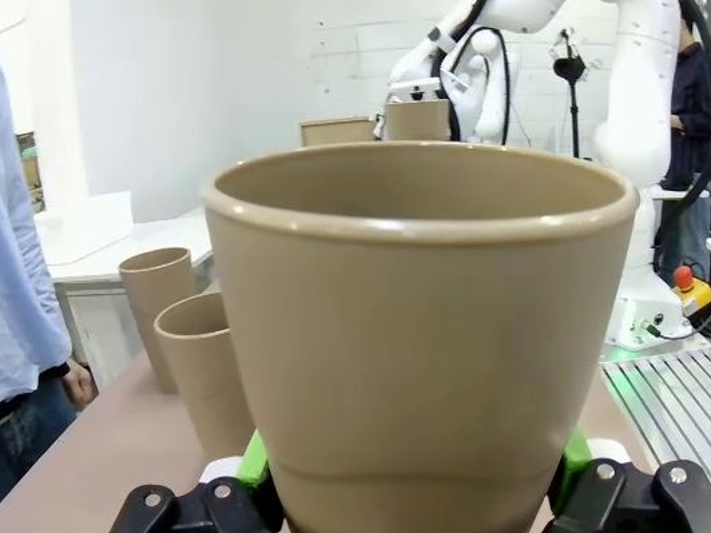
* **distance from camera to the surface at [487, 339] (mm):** 60
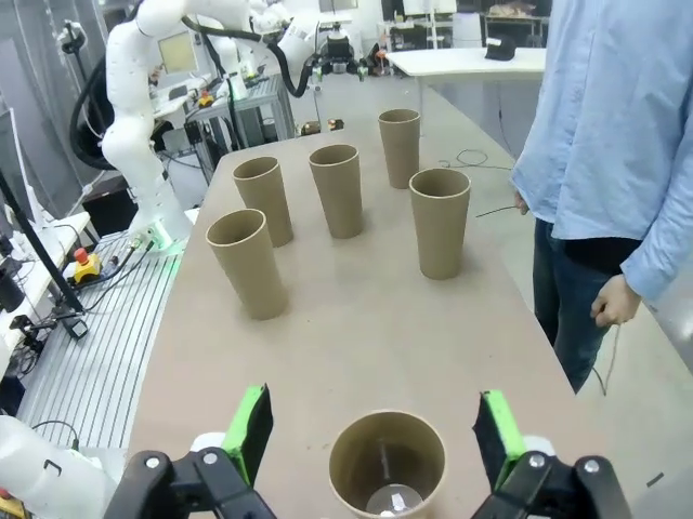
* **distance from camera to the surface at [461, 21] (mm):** 4140
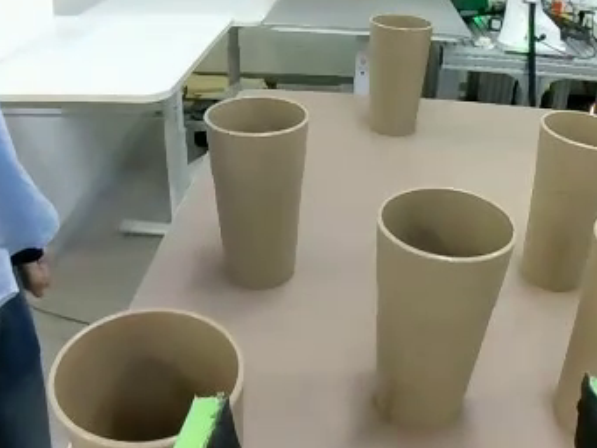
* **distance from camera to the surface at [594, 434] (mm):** 113
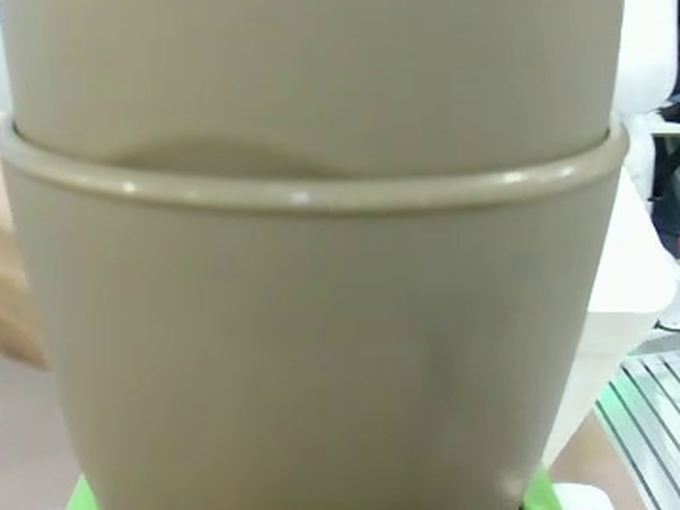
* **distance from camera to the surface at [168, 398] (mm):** 68
